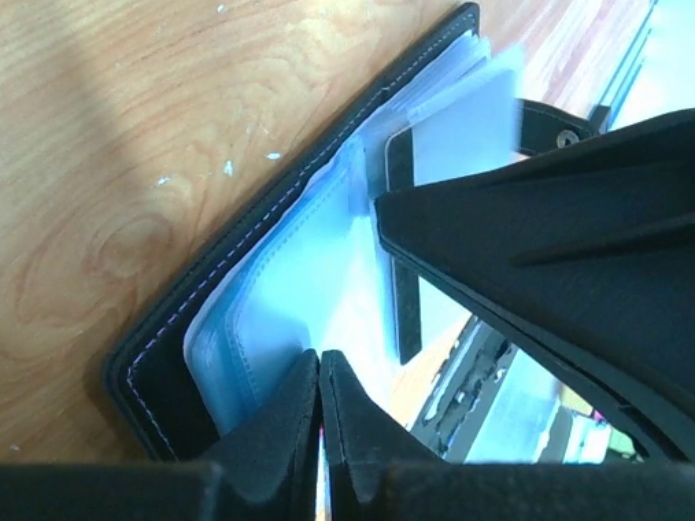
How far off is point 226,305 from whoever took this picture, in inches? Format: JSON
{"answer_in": 4.4}
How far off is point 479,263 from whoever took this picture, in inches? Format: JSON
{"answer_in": 5.4}
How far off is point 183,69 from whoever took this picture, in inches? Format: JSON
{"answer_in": 3.8}
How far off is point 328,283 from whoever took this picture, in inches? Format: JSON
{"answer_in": 5.7}
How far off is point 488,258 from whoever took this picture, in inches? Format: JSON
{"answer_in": 5.4}
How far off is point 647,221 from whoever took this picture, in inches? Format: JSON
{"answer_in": 5.1}
